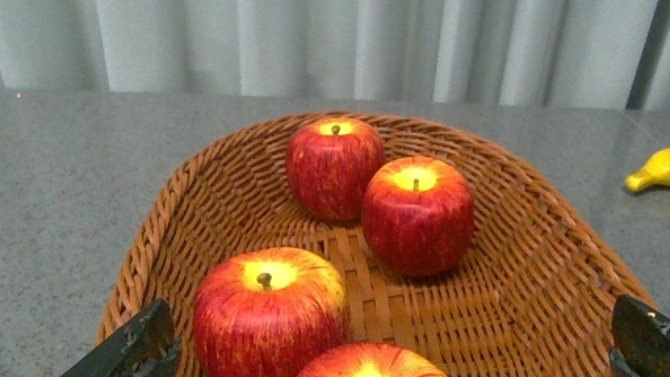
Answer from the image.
What lateral correction lines the TCP up with the red apple at pixel (334, 154) in m?
Left: 0.009 meters.
Would the gripper still be short of the wicker basket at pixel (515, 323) after advancing 0.2 meters in the direction it points?
No.
in gripper frame, up/down to the wicker basket in m?
Down: 0.140 meters.
Is the wicker basket located at the right of the gripper, in this picture?
Yes.
how far away is the red apple at pixel (334, 154) from the camera in this shot
Answer in m.
0.345 meters.
